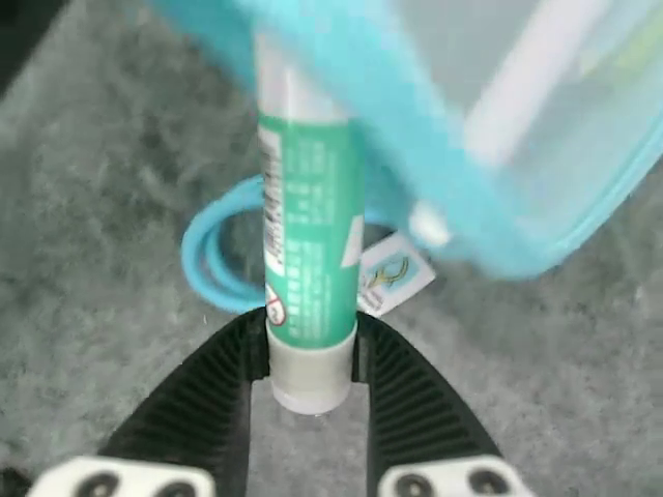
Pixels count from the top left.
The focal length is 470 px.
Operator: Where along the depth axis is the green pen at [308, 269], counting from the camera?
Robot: Estimated at 10.1 cm.
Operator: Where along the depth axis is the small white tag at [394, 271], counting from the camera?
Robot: Estimated at 16.8 cm.
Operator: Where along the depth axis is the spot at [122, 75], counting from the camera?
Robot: Estimated at 14.2 cm.
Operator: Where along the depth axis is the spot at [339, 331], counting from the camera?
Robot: Estimated at 11.1 cm.
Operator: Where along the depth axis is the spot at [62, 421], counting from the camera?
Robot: Estimated at 19.3 cm.
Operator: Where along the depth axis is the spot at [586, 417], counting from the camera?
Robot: Estimated at 19.6 cm.
